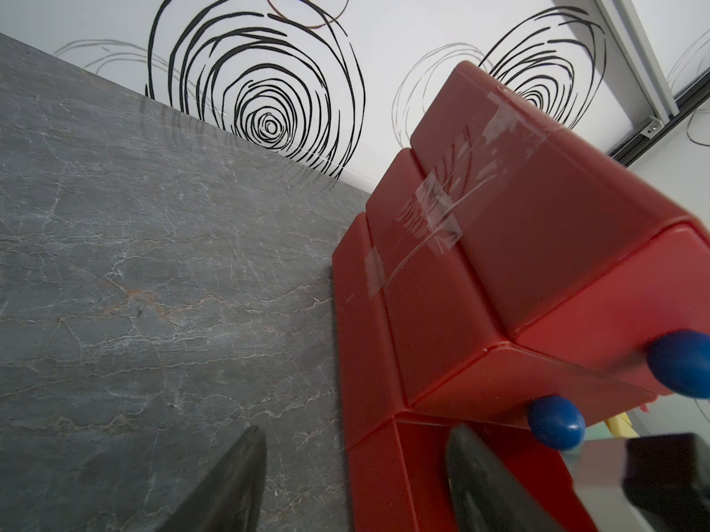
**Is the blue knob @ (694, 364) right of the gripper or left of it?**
The blue knob @ (694, 364)? right.

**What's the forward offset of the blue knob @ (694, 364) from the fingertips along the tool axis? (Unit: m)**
About 0.038 m, forward only.

